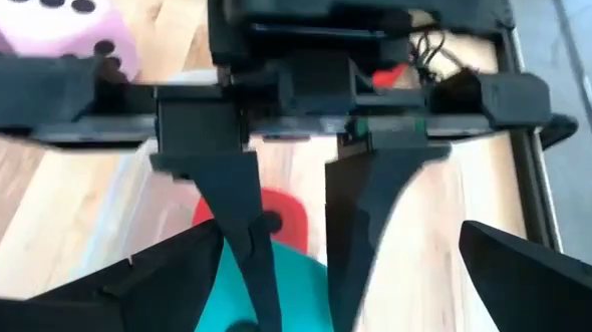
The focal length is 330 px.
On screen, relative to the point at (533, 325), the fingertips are higher.
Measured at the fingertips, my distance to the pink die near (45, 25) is 28.2 cm.
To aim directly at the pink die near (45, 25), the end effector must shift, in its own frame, up.
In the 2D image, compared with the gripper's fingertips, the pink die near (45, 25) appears higher.
